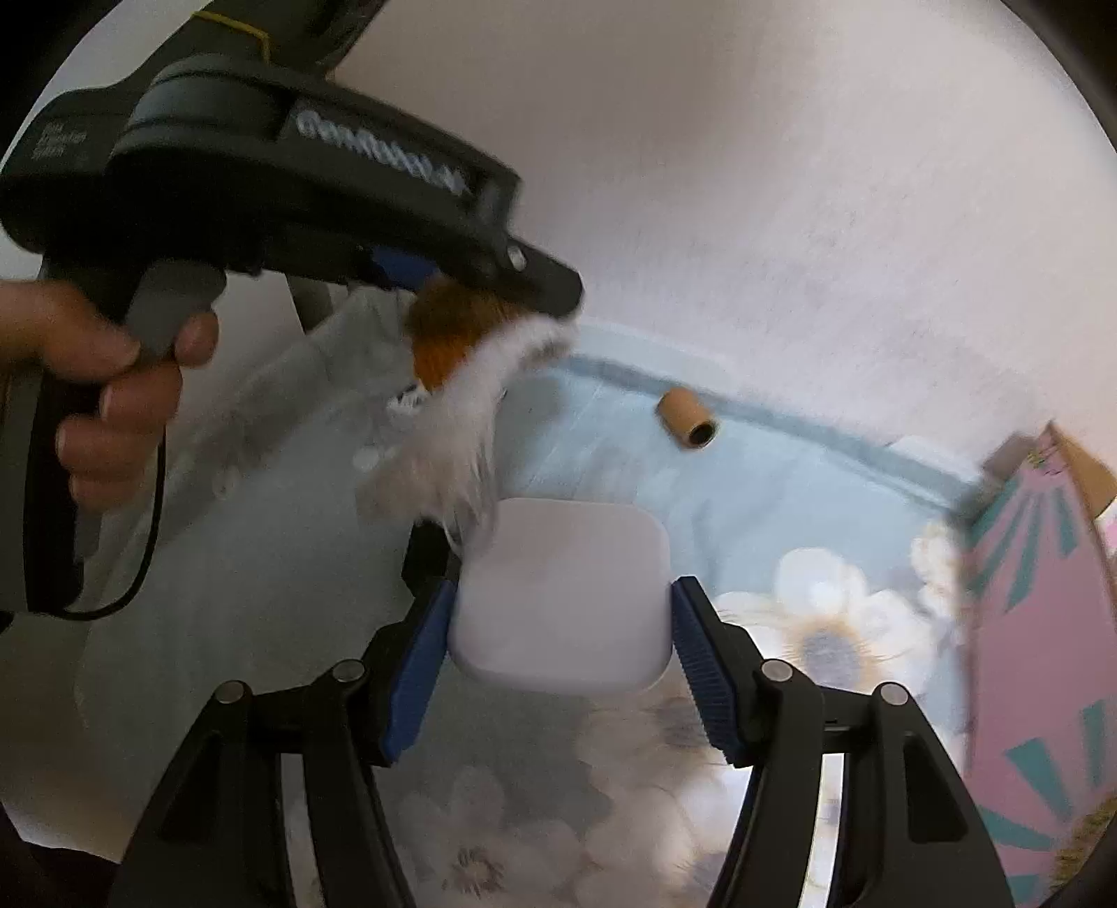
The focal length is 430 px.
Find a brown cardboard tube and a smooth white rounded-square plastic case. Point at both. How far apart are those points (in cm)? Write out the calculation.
Brown cardboard tube: pixel (685, 417), depth ≈ 23.8 cm
Smooth white rounded-square plastic case: pixel (562, 594), depth ≈ 11.6 cm
Difference across the image ≈ 9.8 cm
Depth difference = 23.8 - 11.6 = 12.2 cm
Total distance = √(difference across the image² + depth difference²) = √(9.8² + 12.2²) = 15.6 cm
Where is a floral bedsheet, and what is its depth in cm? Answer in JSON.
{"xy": [824, 628], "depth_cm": 17.3}
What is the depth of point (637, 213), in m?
0.189
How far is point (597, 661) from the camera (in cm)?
10.4
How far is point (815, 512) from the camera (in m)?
0.215
